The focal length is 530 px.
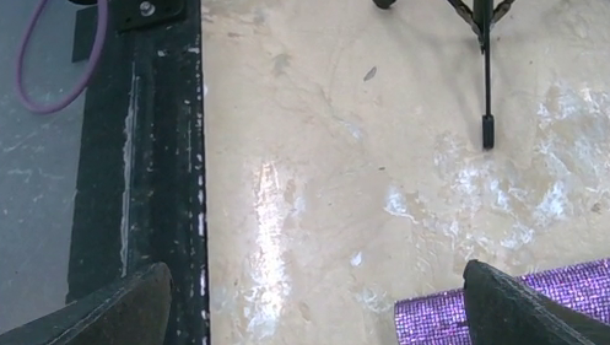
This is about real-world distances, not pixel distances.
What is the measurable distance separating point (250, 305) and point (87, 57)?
295 millimetres

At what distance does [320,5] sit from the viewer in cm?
46.7

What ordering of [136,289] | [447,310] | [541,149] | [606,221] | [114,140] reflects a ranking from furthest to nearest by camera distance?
[114,140]
[541,149]
[606,221]
[447,310]
[136,289]

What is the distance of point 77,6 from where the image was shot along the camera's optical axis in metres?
0.54

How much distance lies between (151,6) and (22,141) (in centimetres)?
16.9

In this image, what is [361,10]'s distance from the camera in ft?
1.49

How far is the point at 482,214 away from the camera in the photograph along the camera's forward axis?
0.35 meters

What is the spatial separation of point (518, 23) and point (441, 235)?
178 mm

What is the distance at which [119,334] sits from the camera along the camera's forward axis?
11.1 centimetres

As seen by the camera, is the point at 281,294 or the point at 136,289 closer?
the point at 136,289

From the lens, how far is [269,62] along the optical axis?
17.93 inches

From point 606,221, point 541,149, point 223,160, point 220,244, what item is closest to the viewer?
point 606,221

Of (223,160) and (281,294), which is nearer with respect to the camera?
(281,294)

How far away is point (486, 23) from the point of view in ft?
1.20

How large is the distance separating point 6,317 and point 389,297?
29.2cm

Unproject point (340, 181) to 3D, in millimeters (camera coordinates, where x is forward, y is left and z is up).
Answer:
(387, -26, -7)

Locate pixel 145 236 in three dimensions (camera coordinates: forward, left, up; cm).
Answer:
(40.6, 12.1, -4.9)

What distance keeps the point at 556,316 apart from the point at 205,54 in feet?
1.39

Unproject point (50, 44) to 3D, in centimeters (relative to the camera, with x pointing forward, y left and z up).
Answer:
(52.9, 24.6, 12.3)

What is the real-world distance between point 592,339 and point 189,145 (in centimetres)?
38.1

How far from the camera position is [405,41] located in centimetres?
42.7

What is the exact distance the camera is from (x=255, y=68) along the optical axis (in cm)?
45.6

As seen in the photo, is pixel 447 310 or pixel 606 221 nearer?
pixel 447 310
